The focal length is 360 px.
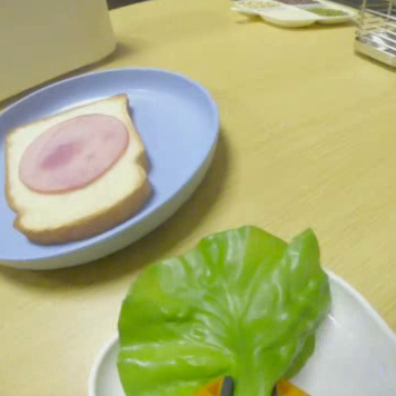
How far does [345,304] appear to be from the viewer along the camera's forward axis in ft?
0.536

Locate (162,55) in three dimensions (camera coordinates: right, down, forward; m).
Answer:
(-0.047, -0.196, 0.404)

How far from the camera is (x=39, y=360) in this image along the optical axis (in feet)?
0.542

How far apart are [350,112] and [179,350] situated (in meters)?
0.260

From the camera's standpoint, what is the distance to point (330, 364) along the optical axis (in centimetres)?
14.6

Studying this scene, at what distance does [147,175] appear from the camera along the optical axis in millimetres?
240

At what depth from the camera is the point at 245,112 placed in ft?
0.988

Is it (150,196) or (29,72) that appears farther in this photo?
(29,72)

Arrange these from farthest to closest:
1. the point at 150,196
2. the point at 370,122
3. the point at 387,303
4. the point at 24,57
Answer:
the point at 24,57 → the point at 370,122 → the point at 150,196 → the point at 387,303

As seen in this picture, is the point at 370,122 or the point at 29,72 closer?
the point at 370,122

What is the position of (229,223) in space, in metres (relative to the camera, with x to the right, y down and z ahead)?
(0.019, 0.018, 0.218)

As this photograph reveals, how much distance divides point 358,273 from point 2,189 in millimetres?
253

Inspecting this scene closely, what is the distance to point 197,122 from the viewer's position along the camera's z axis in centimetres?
25.9

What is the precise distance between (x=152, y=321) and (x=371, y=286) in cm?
11.9

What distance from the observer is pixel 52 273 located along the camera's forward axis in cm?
20.4

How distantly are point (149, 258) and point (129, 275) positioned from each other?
0.016m

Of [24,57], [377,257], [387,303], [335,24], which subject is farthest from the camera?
[335,24]

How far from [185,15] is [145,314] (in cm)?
54.0

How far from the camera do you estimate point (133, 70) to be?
0.295 metres

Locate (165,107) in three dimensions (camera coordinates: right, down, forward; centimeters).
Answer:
(-2.8, -8.3, 28.3)

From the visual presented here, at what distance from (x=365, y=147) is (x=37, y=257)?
0.790ft

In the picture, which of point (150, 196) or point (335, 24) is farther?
point (335, 24)

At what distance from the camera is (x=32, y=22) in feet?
1.002
